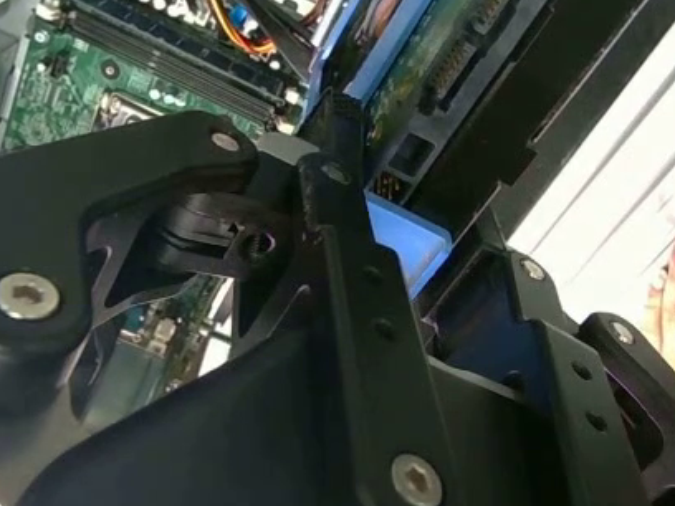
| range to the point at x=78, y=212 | 3 in. |
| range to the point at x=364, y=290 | 4 in. |
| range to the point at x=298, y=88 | 15 in. |
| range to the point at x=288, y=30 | 13 in. |
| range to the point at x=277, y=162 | 5 in. |
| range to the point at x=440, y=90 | 5 in. |
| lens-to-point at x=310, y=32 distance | 13 in. |
